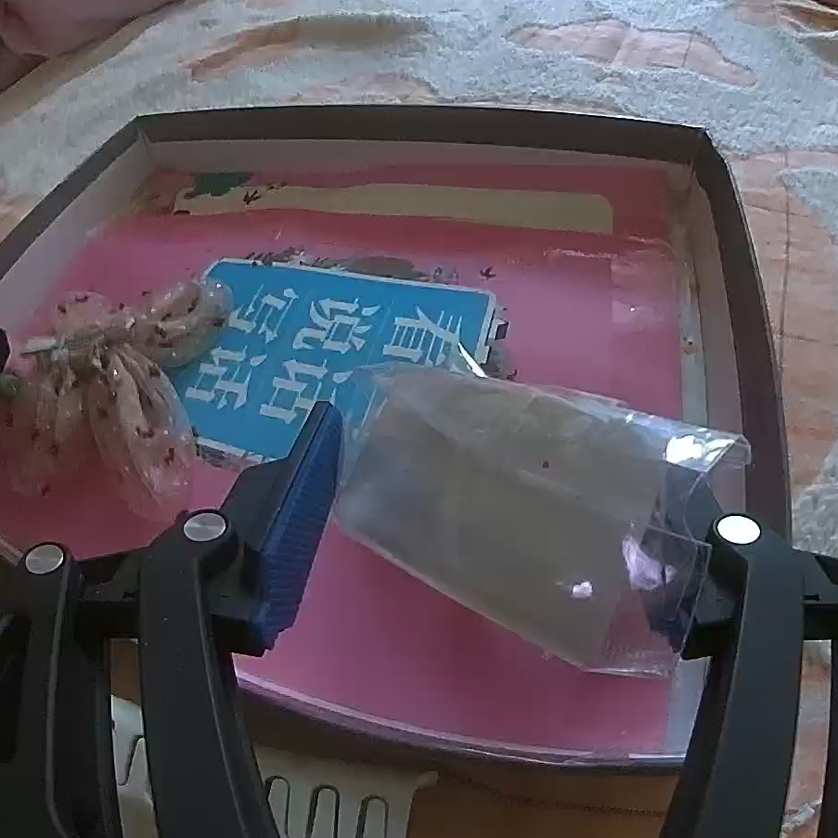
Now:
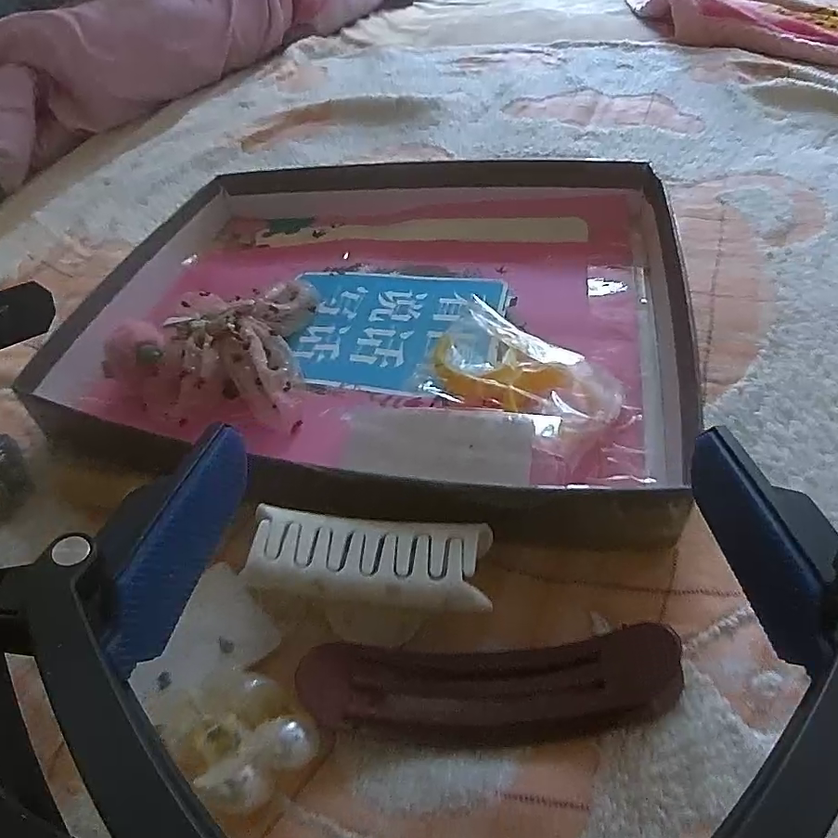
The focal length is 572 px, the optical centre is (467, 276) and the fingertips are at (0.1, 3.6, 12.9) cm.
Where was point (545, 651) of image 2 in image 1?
out of view
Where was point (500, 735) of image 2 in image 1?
out of view
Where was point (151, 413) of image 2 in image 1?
[9, 473]
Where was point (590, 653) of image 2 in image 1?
out of view
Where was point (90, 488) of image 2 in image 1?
out of view
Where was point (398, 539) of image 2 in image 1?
[291, 788]
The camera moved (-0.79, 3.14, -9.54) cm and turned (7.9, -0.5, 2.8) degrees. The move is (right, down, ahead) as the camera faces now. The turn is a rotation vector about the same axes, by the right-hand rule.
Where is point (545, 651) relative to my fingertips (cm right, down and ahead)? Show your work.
In image 1: out of view, so can't triangulate
Estimated depth ≈ 13.7 cm
Right of the camera ≈ 2.2 cm
Down from the camera ≈ 10.8 cm
Offset = (right, down, depth) − fingertips = (2.2, 10.8, 13.7) − (0.1, 3.6, 12.9) = (2.1, 7.2, 0.8) cm
Between the fingers? no
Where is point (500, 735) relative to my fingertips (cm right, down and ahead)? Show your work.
In image 1: out of view, so can't triangulate
Estimated depth ≈ 11.8 cm
Right of the camera ≈ 0.9 cm
Down from the camera ≈ 12.5 cm
Offset = (right, down, depth) − fingertips = (0.9, 12.5, 11.8) − (0.1, 3.6, 12.9) = (0.8, 8.9, -1.1) cm
Between the fingers? no
